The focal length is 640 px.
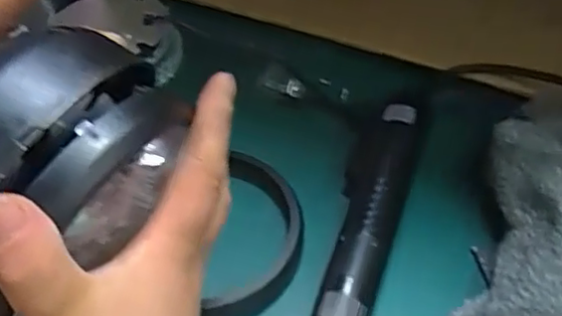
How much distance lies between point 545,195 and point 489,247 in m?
0.055

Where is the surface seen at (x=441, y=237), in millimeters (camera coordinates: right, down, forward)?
(108, 54, 430)

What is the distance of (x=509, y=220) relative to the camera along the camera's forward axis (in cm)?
41.0

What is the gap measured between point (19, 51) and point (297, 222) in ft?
0.764

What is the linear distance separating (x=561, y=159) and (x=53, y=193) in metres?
0.309

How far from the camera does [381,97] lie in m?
0.522

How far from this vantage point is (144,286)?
0.244 metres

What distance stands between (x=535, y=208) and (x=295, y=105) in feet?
0.677

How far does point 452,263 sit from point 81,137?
10.90 inches

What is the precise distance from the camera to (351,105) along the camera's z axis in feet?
1.702

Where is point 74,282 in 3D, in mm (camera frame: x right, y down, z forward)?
(-70, 42, 220)

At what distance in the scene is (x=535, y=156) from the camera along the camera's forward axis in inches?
16.02

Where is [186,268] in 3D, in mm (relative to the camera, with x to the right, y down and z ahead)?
(-39, 45, 265)

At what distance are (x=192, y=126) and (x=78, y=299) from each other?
0.088 metres

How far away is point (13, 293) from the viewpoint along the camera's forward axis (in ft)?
0.689

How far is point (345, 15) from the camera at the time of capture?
681mm

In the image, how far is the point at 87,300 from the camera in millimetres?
223

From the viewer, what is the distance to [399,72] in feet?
1.762
